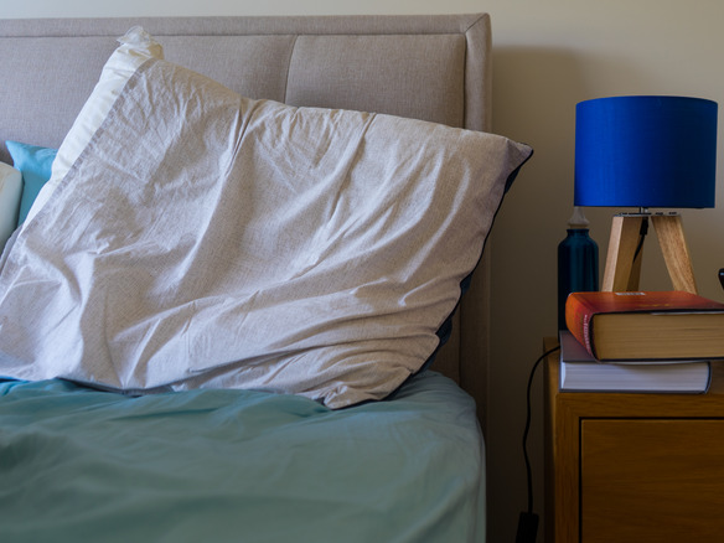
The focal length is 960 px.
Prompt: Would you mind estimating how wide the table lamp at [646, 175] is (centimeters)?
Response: 18.9

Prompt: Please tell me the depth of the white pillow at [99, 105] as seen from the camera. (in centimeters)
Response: 136.6

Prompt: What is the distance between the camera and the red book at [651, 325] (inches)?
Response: 44.3

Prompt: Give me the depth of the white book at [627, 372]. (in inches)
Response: 45.2

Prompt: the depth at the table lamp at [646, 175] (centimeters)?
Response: 129.0

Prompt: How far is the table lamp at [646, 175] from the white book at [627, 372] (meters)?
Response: 0.293

